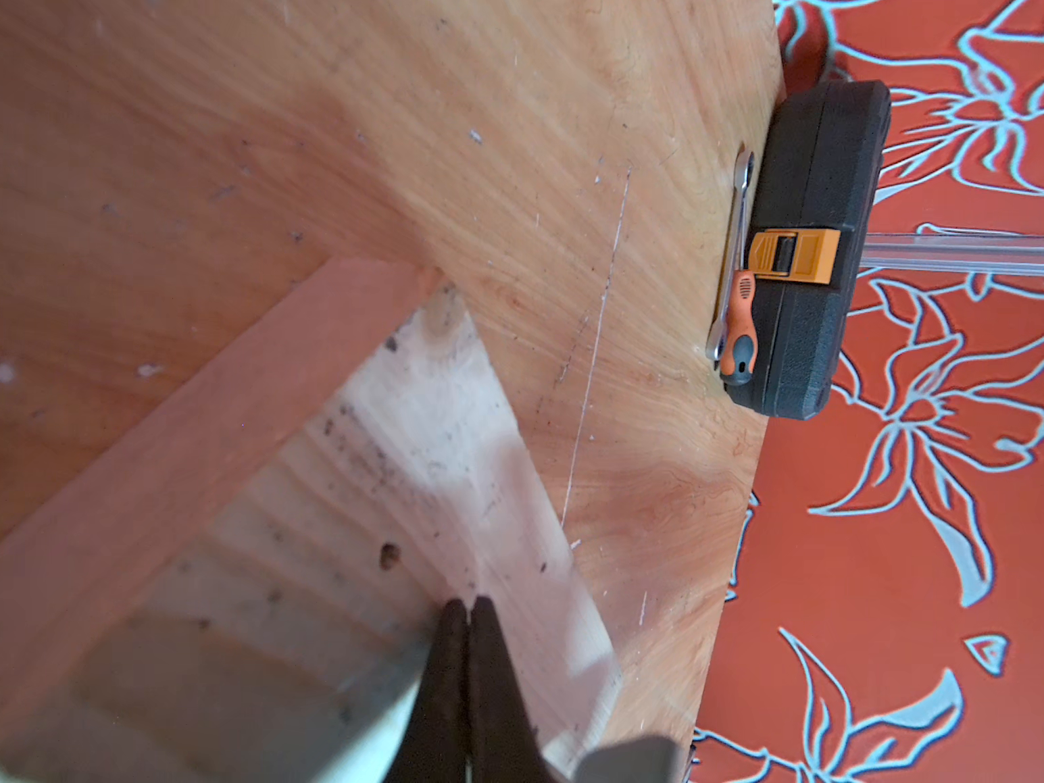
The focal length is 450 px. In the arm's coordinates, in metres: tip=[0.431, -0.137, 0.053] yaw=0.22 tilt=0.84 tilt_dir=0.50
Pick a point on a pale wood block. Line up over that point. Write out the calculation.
Pale wood block: pixel (245, 604)
Spot straight below the gripper: (352, 535)
Error right in the picture ~ -0.041 m
Error up in the picture ~ 0.030 m, ignoring height (the point only appears below the landing spot because of the viewpoint)
Picture right, in the arm's axes = (cos(yaw), sin(yaw)) = (cos(0.22), sin(0.22)) = (0.976, 0.218)
Picture up, in the arm's axes = (-sin(yaw), cos(yaw)) = (-0.218, 0.976)
Move = error right * picture right + error up * picture up = -0.041 * (0.976, 0.218) + 0.030 * (-0.218, 0.976) = (-0.047, 0.020) m
Target = tip + move = (0.431, -0.137) + (-0.047, 0.020) = (0.384, -0.117) m
Length of the move = sqrt((-0.047)**2 + 0.020**2) = 0.051 m
Lined up already (within 0.02 m)? 0.051 >= 0.02, so no
